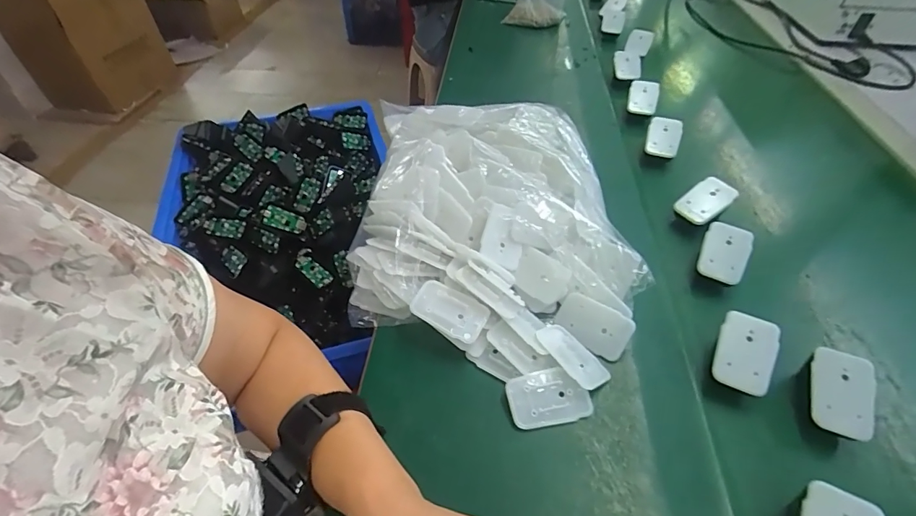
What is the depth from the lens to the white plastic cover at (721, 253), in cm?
46.2
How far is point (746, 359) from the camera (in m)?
0.38
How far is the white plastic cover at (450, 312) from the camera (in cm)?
40.2
